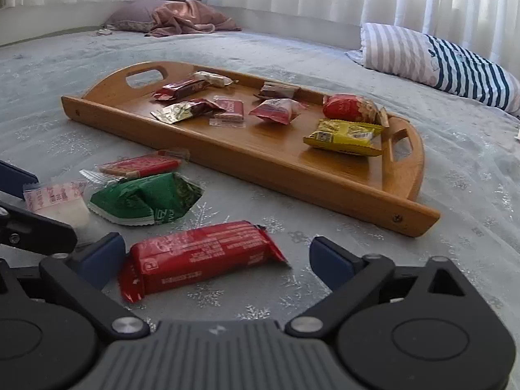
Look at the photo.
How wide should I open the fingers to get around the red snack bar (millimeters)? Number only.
27
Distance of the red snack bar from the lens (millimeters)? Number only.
143
